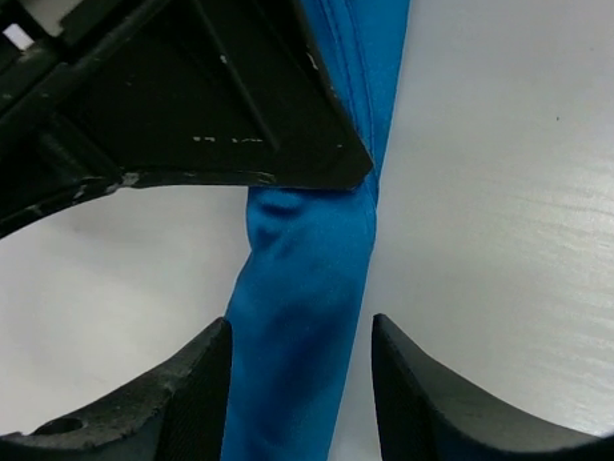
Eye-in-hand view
Query: Order pixel (255, 71) and the point at (309, 260) by distance to the camera: which is closest?
Result: pixel (255, 71)
Query: quick check: pixel (326, 211) or pixel (140, 304) closer to cam?
Result: pixel (326, 211)
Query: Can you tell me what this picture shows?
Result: A strip of blue fabric lies on a pale surface, with a dark plastic-looking object across part of it and two black gripper fingers at the bottom.
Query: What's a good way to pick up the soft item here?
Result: Pinch it gently from both sides.
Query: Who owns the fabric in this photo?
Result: I can't tell who owns it from the photo.
